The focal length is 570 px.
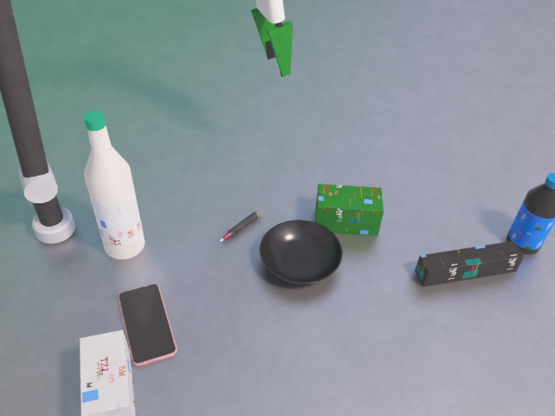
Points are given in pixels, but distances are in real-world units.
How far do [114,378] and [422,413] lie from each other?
46.7cm

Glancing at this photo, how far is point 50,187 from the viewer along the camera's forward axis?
3.280 ft

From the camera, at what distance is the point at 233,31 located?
5.534ft

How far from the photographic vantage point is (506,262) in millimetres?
1043

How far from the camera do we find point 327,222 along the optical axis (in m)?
1.108

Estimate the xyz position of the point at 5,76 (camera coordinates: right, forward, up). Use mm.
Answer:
(-406, 847, 196)

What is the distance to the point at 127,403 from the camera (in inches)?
31.22

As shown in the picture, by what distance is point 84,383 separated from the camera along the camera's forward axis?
811 mm

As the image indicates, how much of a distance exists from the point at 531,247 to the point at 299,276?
453 millimetres

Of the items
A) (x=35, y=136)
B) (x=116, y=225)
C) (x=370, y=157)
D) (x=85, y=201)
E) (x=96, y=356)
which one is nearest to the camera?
(x=96, y=356)

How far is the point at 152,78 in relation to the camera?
1.498 m

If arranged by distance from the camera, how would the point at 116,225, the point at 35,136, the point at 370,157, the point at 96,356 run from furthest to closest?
the point at 370,157 > the point at 116,225 > the point at 35,136 > the point at 96,356

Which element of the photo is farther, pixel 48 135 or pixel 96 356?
pixel 48 135

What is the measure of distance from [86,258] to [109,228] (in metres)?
0.103

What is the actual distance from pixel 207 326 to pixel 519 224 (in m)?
0.616

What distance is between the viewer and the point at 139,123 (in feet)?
4.455

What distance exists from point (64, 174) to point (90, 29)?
25.19 inches

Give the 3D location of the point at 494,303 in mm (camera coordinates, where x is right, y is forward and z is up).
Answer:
(391, 1022, -172)

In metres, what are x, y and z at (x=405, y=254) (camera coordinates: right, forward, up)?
(0.248, 1.097, -0.089)

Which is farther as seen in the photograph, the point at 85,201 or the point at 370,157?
the point at 370,157

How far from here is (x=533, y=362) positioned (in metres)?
0.940

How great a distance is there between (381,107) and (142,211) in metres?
0.661
